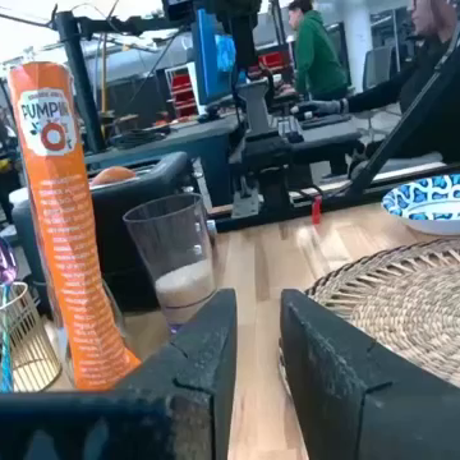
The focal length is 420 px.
Toward which side of the image, left or right, must the spoon at column 0, row 251 move to be horizontally centred? right
Would the gripper's fingertips be short of the spoon at column 0, row 251 after a 0.1 m push forward? True or false? true
